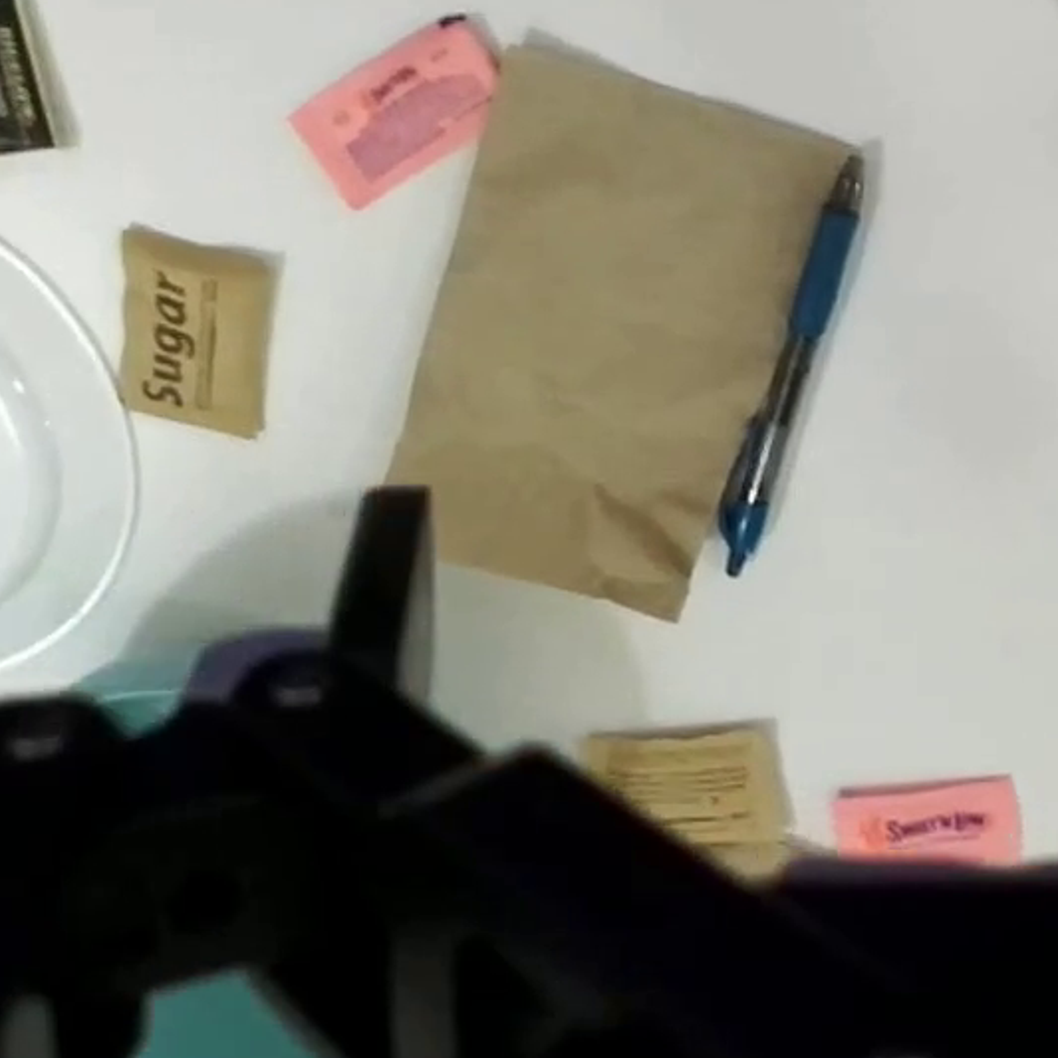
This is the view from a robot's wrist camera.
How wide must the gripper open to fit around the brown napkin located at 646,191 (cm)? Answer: approx. 10.0 cm
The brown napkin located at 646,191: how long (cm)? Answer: approx. 15.6 cm
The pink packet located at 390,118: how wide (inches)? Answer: approx. 1.3 in
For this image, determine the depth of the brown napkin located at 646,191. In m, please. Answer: approx. 0.421 m
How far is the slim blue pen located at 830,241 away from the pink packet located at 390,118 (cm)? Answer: approx. 13.1 cm
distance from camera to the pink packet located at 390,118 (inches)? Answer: approx. 16.5 in
